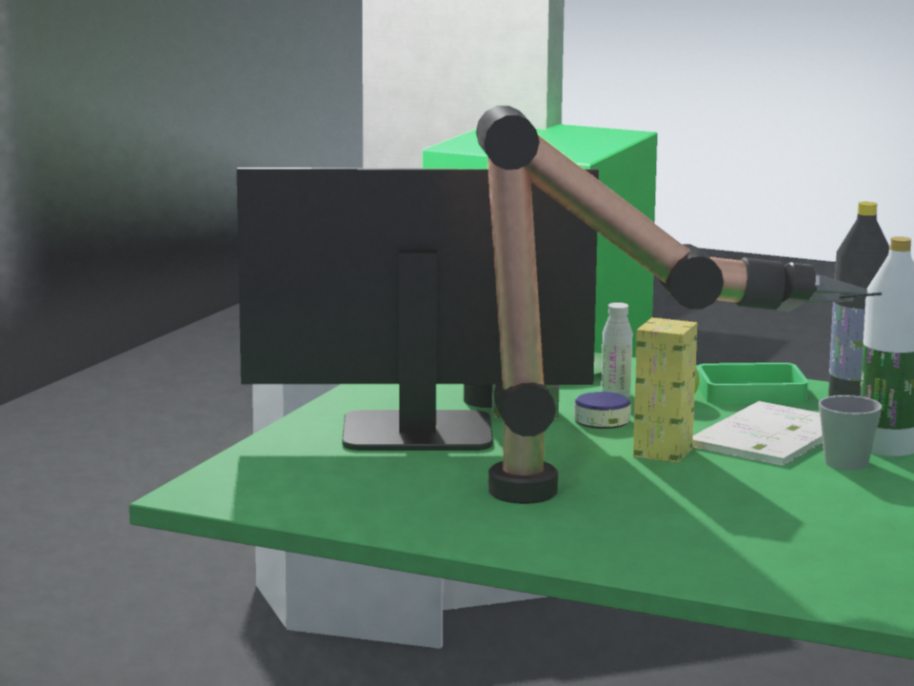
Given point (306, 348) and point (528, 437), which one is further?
point (306, 348)

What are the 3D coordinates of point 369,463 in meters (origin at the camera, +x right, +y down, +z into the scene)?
(-0.124, 0.171, 3.138)

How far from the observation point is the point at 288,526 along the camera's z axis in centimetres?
288.9

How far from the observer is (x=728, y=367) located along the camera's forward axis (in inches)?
138.95

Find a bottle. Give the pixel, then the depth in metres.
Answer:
(891,351), 3.147 metres

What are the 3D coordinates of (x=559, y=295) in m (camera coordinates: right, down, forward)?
(0.149, -0.069, 3.220)

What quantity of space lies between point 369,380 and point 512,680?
1377 mm

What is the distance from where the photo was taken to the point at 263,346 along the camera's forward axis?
3.231 metres

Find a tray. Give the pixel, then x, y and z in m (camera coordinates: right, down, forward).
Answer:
[752, 383], at (0.472, 0.065, 3.526)

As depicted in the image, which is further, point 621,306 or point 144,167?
point 144,167

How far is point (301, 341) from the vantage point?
10.599ft

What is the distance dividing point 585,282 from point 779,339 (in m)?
3.836

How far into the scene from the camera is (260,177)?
3164 millimetres

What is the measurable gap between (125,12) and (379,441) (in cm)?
363.1

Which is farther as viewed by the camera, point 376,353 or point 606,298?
point 606,298

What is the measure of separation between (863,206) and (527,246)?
2.319 feet

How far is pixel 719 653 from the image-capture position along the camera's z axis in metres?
4.592

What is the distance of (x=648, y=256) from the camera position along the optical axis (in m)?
2.921

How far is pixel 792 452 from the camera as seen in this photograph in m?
3.163
